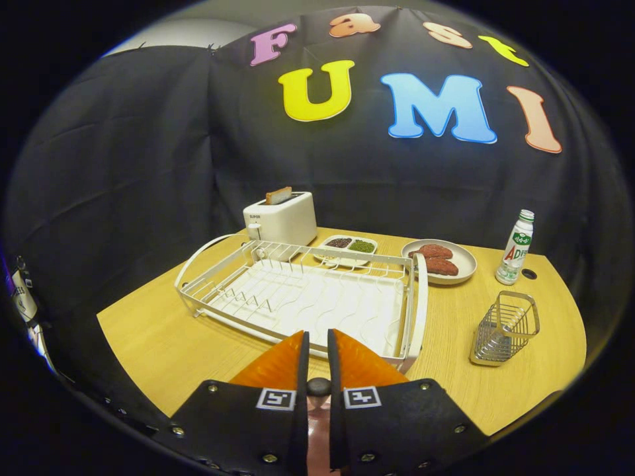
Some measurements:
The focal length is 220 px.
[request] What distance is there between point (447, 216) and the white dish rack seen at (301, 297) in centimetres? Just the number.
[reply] 53.0
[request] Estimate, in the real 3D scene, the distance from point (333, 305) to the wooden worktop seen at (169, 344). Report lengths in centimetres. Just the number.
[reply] 32.8
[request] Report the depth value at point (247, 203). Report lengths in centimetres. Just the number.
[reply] 91.3
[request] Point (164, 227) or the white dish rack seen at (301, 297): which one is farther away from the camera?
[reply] point (164, 227)
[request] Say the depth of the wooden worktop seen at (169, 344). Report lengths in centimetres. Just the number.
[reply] 28.0
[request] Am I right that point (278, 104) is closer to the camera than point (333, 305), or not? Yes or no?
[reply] no
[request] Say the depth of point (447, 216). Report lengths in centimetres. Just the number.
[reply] 59.8
